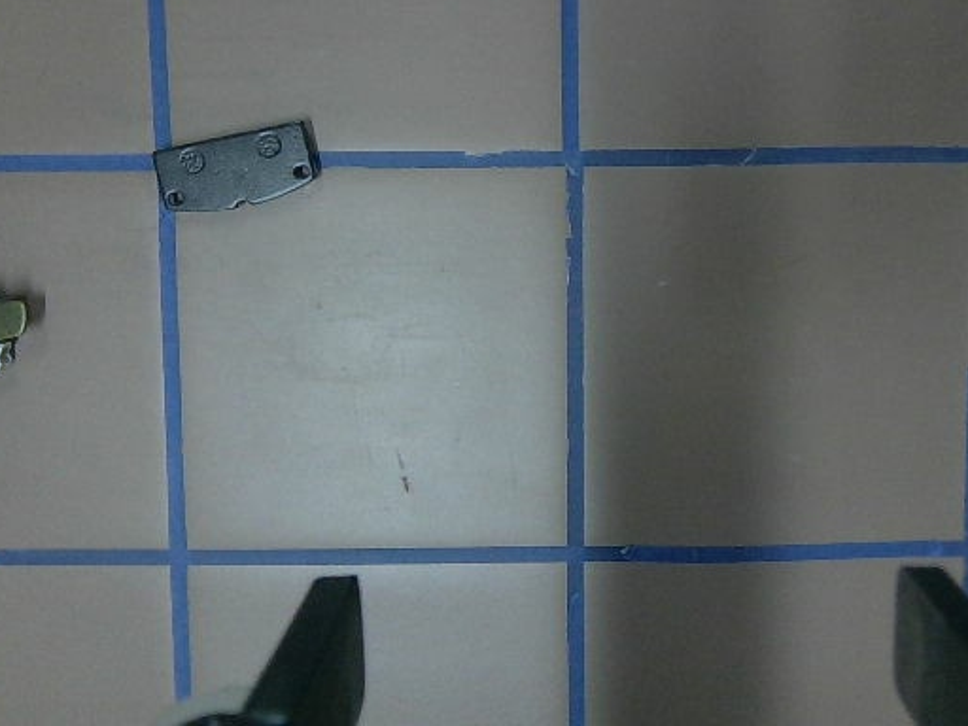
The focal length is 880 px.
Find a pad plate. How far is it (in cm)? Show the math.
Location: (239, 172)
Edge pixels: (160, 187), (319, 153)
Size in pixels = √((319 - 160)² + (187 - 153)²) = 163 px
True size ≈ 9.3 cm
Distance = focal length × true size / size in pixels = 880 × 9.3 / 163 = 50.2 cm
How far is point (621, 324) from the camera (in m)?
0.52
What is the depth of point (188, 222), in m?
0.52
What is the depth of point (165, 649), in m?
0.54
